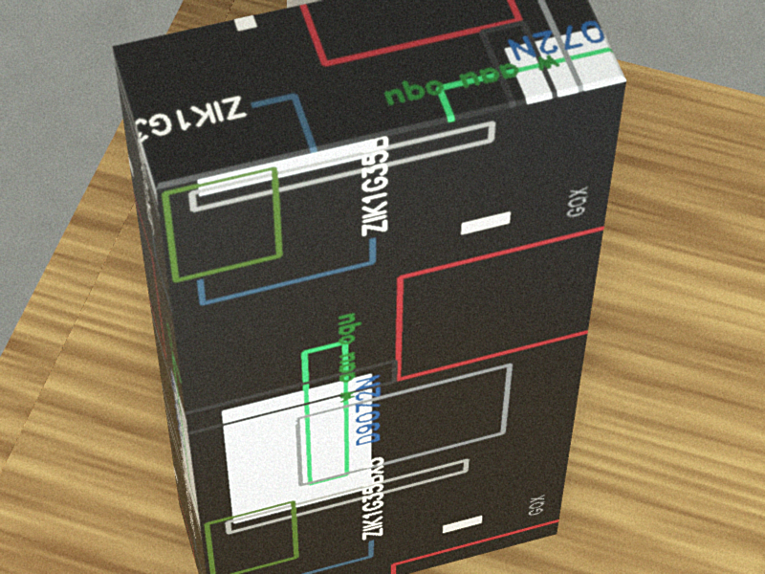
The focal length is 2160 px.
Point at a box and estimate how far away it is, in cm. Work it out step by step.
Location: (371, 272)
Edge pixels: (152, 318), (600, 252)
Size in the image = √((600 − 152)² + (318 − 252)²) = 453 px
Real size ≈ 10.4 cm
Distance = focal length × real size ÷ size in the image = 2160 × 10.4 ÷ 453 = 49.6 cm
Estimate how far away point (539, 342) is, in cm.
50.2
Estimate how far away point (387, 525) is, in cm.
55.3
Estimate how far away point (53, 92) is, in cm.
228.5
